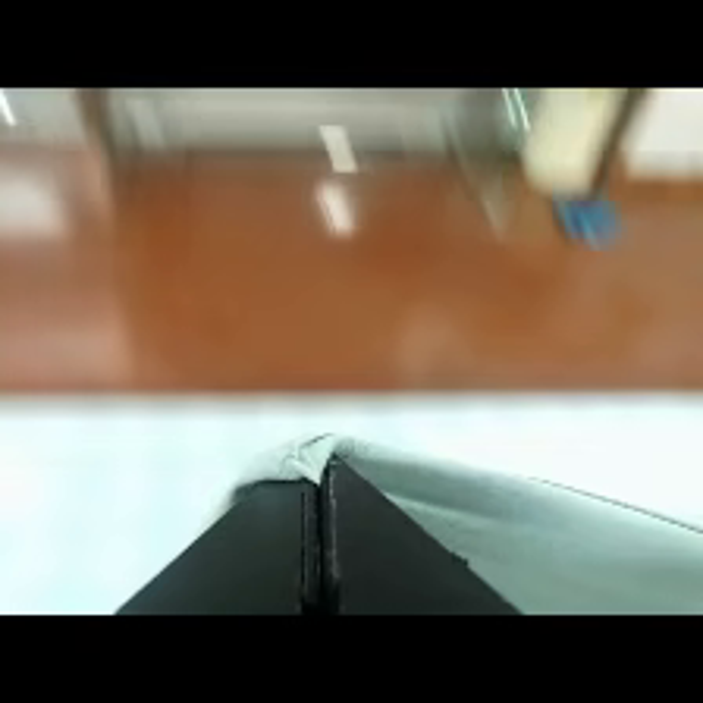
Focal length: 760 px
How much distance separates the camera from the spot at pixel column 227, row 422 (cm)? 80.1 cm
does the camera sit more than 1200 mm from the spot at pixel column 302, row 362 No
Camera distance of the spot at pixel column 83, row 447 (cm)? 75.9 cm
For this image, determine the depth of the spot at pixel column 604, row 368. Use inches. 36.0 in
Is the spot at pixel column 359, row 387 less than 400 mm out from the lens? No
